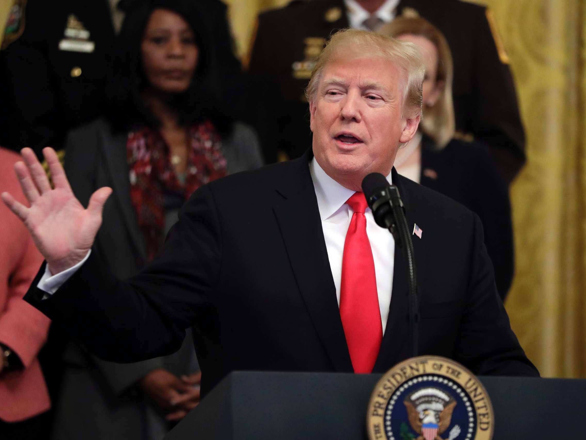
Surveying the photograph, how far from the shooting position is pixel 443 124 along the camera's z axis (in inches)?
278

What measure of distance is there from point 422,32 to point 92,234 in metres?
4.13

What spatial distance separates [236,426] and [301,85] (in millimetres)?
4741

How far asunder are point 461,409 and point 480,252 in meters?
1.58

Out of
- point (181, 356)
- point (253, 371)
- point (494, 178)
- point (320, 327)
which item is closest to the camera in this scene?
point (253, 371)

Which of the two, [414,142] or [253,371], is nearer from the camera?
[253,371]

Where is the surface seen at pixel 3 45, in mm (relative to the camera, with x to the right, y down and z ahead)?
(-1168, -702, 6591)

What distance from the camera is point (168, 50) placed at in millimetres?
6380

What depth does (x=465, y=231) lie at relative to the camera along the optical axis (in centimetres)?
421

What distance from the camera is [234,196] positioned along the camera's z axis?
395 cm

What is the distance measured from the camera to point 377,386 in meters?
2.57

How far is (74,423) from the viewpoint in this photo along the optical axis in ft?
18.6

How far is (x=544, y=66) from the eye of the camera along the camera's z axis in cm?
805

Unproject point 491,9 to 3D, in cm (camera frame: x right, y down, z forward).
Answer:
(98, -104, 804)

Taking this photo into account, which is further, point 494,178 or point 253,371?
point 494,178

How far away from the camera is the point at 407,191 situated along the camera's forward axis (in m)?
4.27

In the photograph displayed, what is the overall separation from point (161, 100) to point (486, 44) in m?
1.89

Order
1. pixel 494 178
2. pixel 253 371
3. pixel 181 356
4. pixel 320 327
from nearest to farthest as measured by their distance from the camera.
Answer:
1. pixel 253 371
2. pixel 320 327
3. pixel 181 356
4. pixel 494 178

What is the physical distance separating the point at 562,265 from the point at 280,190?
4.27 metres

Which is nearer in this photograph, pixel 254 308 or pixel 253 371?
pixel 253 371

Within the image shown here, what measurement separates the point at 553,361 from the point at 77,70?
2.88 m

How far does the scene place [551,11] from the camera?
8026mm

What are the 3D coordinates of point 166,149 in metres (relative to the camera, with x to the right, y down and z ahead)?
(-0.48, -0.27, 6.17)
